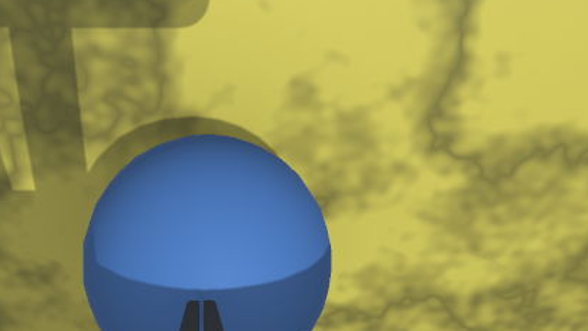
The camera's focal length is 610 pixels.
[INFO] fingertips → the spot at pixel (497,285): 13 centimetres
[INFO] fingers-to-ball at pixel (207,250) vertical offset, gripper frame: up 1 centimetre
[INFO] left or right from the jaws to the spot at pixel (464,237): right
